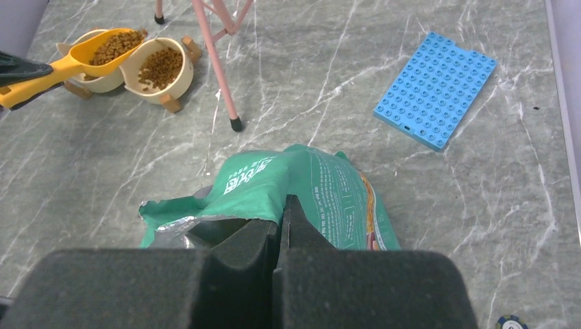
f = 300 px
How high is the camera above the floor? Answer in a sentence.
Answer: The camera is 500mm above the floor.
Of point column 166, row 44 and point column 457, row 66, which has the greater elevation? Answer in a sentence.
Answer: The one that's higher is point column 166, row 44.
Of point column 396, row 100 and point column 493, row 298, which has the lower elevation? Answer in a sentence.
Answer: The one that's lower is point column 493, row 298.
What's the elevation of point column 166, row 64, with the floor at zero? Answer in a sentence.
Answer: Point column 166, row 64 is 33mm above the floor.
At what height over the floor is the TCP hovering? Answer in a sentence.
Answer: The tool tip's height over the floor is 354mm.
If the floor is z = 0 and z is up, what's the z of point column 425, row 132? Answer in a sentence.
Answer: Measured up from the floor, point column 425, row 132 is at 19mm.
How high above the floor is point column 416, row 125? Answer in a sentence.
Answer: Relative to the floor, the height of point column 416, row 125 is 19mm.
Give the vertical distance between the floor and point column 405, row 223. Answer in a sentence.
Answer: Measured up from the floor, point column 405, row 223 is at 0mm.
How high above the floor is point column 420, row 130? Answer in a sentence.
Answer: Point column 420, row 130 is 22mm above the floor.
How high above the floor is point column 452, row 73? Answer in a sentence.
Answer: Relative to the floor, the height of point column 452, row 73 is 19mm.
